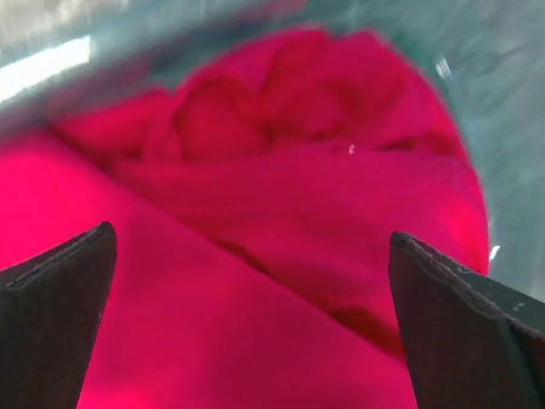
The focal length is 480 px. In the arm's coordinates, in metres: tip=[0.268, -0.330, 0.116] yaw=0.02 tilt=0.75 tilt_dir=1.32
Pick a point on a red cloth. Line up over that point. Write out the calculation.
Red cloth: pixel (256, 186)
Where the gripper would land: (237, 221)
Gap right in the picture ≈ 0.008 m
Gap up in the picture ≈ 0.011 m
Picture right, in the arm's axes = (cos(yaw), sin(yaw)) = (cos(0.02), sin(0.02)) = (1.000, 0.020)
Picture up, in the arm's axes = (-sin(yaw), cos(yaw)) = (-0.020, 1.000)
Move = gap right × picture right + gap up × picture up = 0.008 × (1.000, 0.020) + 0.011 × (-0.020, 1.000) = (0.008, 0.011) m
New position = tip + move = (0.268, -0.330) + (0.008, 0.011) = (0.276, -0.319) m
Length of the move = √(0.008² + 0.011²) = 0.014 m
Lined up before the move (within 0.02 m)? 0.014 < 0.02, so yes
